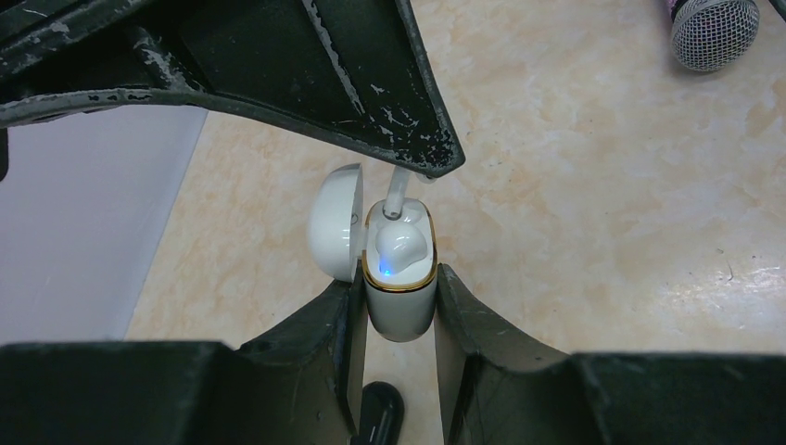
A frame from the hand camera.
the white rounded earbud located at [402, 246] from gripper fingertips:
0.036 m
